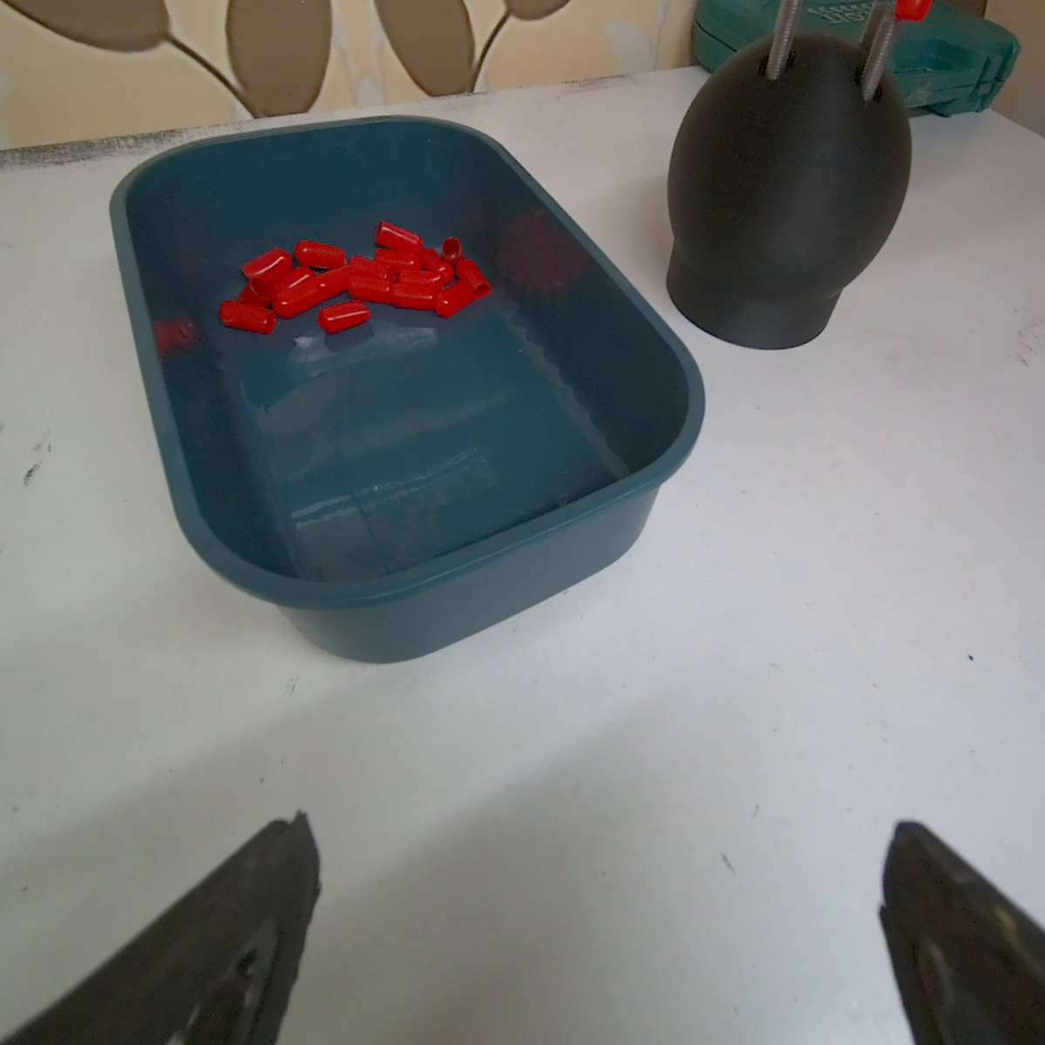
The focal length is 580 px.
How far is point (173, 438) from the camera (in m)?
0.164
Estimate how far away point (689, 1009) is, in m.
0.158
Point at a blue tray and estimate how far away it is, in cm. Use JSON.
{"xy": [410, 470], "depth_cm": 24.9}
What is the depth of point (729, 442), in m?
0.280
